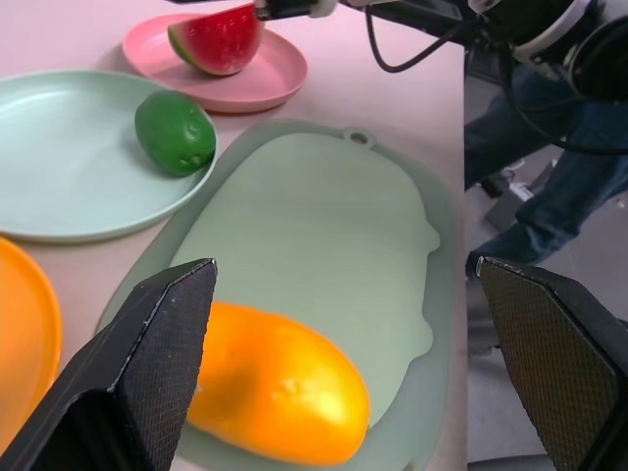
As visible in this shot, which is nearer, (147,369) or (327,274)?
(147,369)

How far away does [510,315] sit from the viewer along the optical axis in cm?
8.7

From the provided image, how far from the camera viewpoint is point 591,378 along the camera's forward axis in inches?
2.41

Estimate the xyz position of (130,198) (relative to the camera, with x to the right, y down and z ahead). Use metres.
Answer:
(-0.119, -0.026, 0.248)

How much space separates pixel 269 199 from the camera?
26.4cm

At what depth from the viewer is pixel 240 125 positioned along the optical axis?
323 millimetres

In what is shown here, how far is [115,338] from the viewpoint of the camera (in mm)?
62

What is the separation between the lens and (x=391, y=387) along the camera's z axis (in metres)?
0.19

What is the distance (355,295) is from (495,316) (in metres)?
0.13

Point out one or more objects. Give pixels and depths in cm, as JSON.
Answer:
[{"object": "watermelon wedge", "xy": [222, 39], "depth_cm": 34.2}, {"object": "pink plate", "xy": [275, 78], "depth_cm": 38.5}]

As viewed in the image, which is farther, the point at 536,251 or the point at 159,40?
the point at 536,251

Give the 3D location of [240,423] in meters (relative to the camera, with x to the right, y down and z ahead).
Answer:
(-0.027, 0.069, 0.143)

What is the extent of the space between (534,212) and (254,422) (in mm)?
1049

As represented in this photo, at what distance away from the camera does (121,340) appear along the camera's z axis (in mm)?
61

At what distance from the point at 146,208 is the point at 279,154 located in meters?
0.11

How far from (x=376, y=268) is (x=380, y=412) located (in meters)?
0.09

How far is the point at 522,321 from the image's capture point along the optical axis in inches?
3.22

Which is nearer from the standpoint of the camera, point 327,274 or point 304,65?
point 327,274
